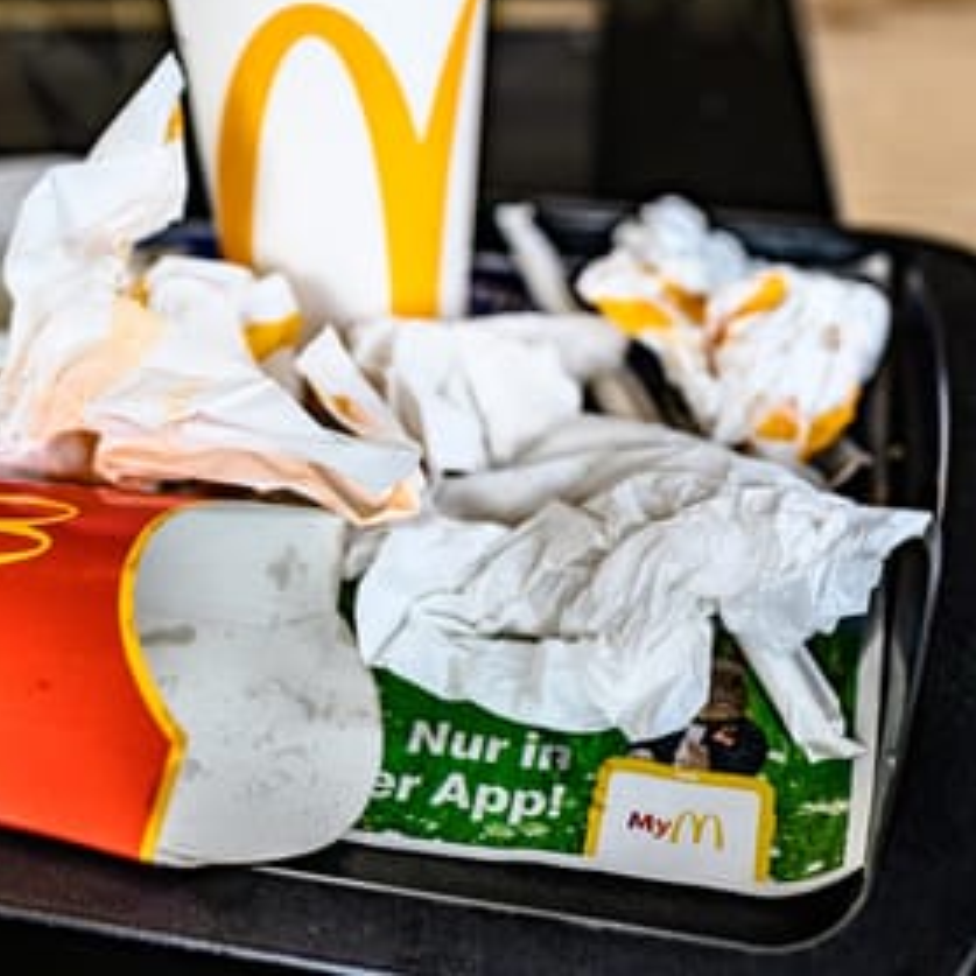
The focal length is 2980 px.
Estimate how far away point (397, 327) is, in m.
0.77
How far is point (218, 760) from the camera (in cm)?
67.7
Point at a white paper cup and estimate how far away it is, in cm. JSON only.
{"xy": [337, 64], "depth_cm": 73.7}
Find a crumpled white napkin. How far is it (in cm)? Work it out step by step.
Location: (624, 578)
Edge pixels: (358, 592), (925, 522)
Size in pixels = sqrt((925 - 358)^2 + (592 - 522)^2) = 571 px
True size ≈ 13.6 cm
Depth = focal length * true size / size in pixels = 2980 * 13.6 / 571 = 71.0 cm
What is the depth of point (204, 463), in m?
0.71
